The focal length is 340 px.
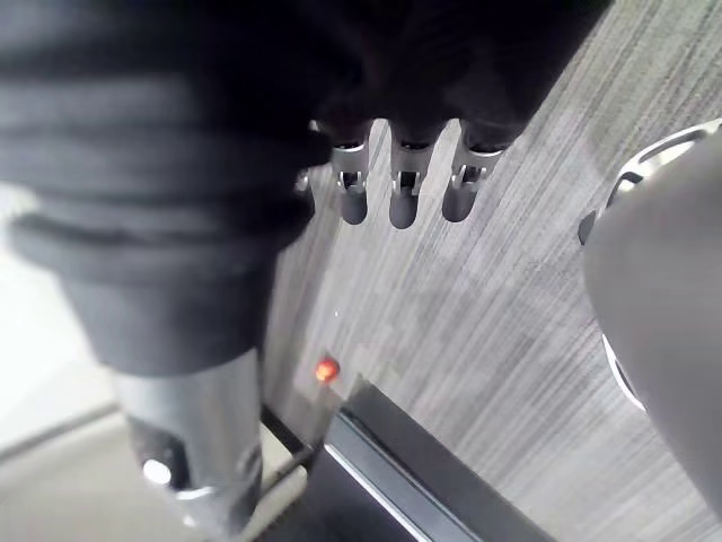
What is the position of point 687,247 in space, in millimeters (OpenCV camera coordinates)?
(151, -16, 151)

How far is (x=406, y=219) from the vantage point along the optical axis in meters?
0.171

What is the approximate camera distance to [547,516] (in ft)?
2.071

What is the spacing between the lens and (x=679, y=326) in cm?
15.2

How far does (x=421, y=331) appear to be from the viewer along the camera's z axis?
69.9 centimetres

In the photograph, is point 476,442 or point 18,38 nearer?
point 18,38

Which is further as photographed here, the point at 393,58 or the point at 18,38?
the point at 393,58

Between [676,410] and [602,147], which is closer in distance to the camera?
[676,410]

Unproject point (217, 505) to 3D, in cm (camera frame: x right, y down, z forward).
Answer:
(-3.1, 5.1, 7.8)

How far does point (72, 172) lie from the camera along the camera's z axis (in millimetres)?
45

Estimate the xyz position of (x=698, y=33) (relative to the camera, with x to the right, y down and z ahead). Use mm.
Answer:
(433, -313, 405)

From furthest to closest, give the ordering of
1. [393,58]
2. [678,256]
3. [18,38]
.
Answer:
[678,256] → [393,58] → [18,38]

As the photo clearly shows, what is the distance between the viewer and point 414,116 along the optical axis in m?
0.078

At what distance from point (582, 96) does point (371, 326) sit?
53.7 centimetres

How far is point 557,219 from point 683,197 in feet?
1.354

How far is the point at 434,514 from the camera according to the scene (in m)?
0.712

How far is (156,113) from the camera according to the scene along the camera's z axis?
42mm

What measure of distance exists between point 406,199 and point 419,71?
0.328 feet

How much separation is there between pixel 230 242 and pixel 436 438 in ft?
2.522

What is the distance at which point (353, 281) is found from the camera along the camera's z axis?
76.4cm

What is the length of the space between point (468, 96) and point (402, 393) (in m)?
0.737

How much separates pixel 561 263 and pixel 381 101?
0.576m

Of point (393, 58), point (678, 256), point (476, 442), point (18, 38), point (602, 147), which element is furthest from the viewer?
point (476, 442)
